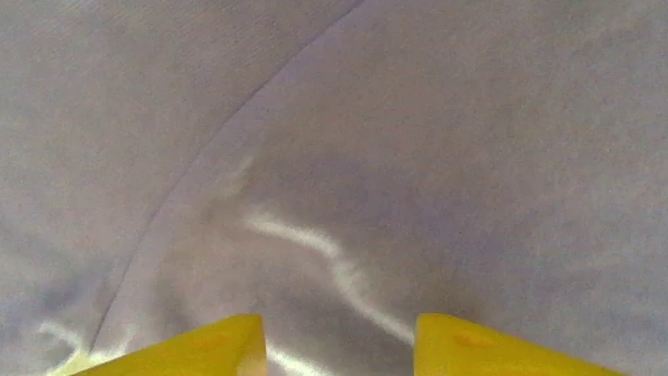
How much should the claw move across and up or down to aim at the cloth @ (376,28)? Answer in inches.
0.2 inches right / 2.1 inches up
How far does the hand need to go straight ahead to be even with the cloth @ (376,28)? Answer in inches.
roughly 0.7 inches
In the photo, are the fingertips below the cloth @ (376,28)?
yes
